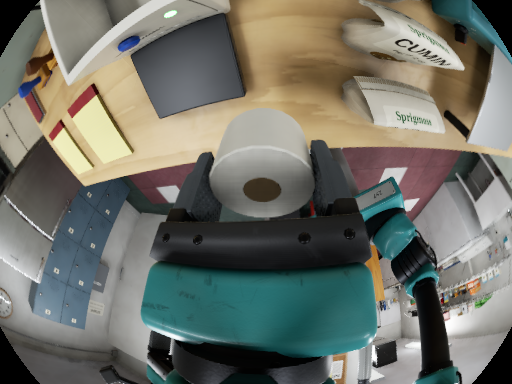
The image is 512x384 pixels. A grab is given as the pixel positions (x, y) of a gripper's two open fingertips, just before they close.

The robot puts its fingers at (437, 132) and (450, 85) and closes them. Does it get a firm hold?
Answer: No

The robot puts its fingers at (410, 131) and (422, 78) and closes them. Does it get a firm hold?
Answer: Yes

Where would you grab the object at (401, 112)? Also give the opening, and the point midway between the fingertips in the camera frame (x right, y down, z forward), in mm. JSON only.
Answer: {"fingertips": [[408, 133], [415, 73]], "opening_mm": 71, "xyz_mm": [159, -88, 109]}

